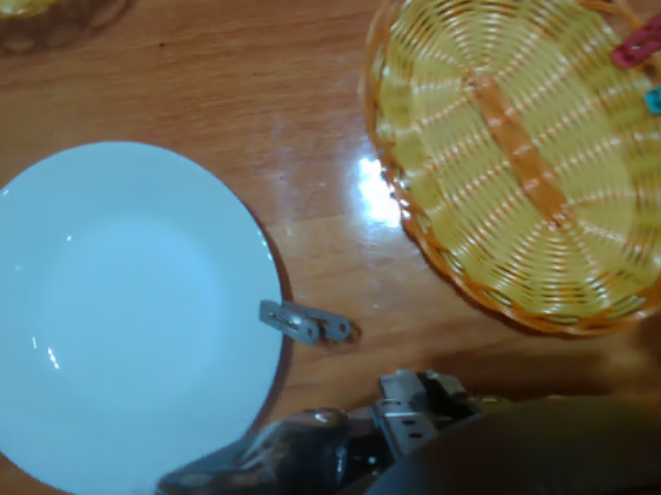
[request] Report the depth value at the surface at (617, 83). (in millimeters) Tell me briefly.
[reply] The distance between the lens and the surface at (617, 83) is 337 mm.
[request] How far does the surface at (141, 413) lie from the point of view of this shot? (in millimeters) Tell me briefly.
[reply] The surface at (141, 413) lies at roughly 381 mm from the camera.
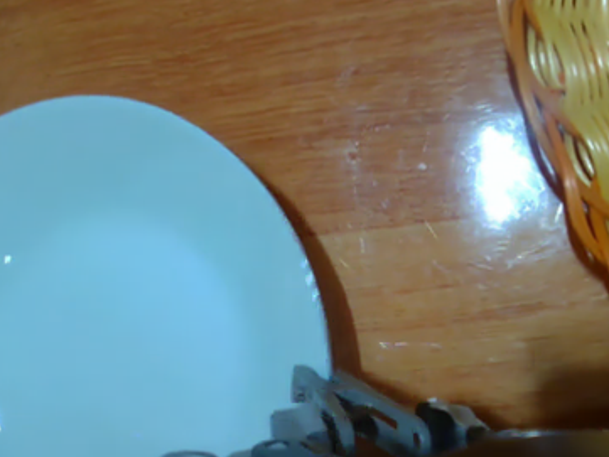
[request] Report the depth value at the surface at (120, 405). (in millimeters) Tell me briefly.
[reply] The distance between the lens and the surface at (120, 405) is 296 mm.
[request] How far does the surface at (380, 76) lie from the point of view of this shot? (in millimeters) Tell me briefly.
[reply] The surface at (380, 76) lies at roughly 280 mm from the camera.
